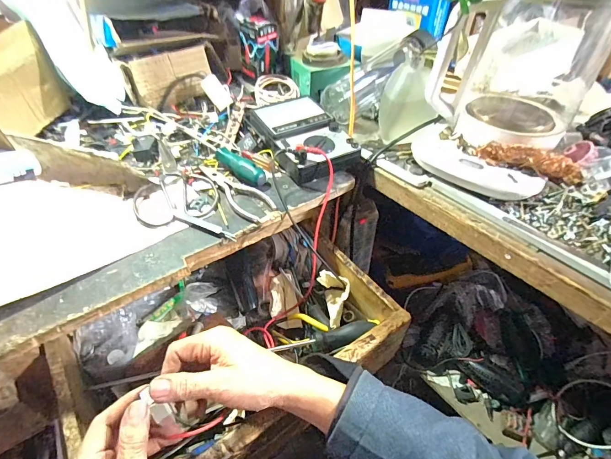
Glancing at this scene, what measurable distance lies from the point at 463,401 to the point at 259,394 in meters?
0.51

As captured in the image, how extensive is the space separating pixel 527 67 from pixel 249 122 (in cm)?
48.2

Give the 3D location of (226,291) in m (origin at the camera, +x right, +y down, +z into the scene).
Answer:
(-0.134, 0.102, 0.572)

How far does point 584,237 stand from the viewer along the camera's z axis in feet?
1.33

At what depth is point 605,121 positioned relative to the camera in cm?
48.9

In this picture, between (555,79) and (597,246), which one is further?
(555,79)

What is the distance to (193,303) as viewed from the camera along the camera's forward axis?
0.52 metres

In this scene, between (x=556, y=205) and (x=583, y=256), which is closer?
(x=583, y=256)

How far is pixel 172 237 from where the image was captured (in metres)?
0.43

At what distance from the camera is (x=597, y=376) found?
0.62 meters

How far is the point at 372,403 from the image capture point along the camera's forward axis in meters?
0.33

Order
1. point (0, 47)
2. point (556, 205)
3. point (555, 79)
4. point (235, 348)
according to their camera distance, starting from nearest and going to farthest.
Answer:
point (235, 348), point (556, 205), point (0, 47), point (555, 79)

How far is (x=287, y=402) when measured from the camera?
0.33m

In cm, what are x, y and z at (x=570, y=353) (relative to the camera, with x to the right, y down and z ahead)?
(47.1, 22.2, 65.1)

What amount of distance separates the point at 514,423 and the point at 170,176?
705 mm

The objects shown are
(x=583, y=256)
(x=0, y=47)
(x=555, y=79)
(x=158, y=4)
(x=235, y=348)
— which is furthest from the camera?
(x=158, y=4)

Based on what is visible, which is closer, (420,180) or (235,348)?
(235,348)

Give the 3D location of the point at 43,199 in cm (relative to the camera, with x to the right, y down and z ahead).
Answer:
(-37.0, -4.3, 46.8)

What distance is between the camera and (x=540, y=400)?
635 mm

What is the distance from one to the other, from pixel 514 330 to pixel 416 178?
0.40m

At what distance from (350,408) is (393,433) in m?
0.04

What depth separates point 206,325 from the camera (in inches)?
19.72

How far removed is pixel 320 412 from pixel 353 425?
1.25 inches
